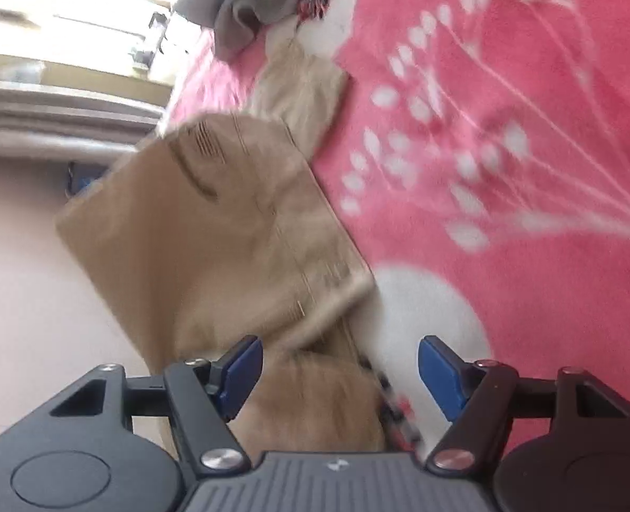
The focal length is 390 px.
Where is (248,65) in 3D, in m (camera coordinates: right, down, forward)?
(-0.085, -0.234, 0.439)

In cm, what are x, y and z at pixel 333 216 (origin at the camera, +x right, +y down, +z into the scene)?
(1.2, -2.6, 25.6)

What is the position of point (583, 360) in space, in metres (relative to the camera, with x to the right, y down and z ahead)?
(0.108, 0.041, 0.127)

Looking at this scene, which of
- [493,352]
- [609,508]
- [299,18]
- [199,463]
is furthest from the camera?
[299,18]

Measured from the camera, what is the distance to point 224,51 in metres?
0.456

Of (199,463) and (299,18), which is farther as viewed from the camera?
(299,18)

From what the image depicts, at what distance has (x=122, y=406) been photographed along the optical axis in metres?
0.073

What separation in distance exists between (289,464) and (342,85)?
254 millimetres

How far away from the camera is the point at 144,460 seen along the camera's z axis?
0.182 feet

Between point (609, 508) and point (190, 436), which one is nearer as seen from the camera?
point (609, 508)

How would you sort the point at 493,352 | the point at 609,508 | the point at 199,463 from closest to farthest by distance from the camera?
the point at 609,508
the point at 199,463
the point at 493,352

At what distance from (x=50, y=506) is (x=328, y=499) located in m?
0.044

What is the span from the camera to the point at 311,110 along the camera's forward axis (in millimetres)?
282

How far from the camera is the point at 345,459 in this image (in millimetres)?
59

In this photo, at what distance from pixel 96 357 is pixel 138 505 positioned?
5.014 feet

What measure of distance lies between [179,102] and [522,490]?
87.8 centimetres

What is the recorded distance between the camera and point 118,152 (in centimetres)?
166.1

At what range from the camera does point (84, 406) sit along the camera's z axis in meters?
0.078

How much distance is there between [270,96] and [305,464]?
0.350 metres

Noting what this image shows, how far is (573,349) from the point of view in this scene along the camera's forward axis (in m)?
0.131

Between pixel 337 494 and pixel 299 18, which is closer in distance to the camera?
pixel 337 494

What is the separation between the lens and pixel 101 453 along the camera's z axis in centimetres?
5.5
